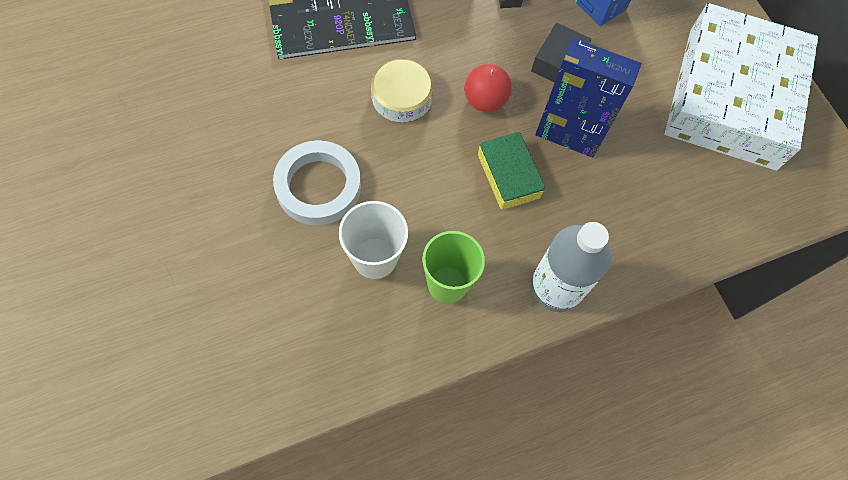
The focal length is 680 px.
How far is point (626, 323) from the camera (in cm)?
153.9
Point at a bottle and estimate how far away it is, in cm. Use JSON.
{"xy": [571, 266], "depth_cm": 73.4}
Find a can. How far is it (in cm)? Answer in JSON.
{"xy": [402, 90], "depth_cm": 92.2}
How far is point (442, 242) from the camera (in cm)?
80.1
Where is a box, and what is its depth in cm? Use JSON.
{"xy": [743, 87], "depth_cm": 91.7}
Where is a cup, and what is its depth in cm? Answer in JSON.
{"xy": [373, 237], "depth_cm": 86.9}
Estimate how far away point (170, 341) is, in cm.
81.6
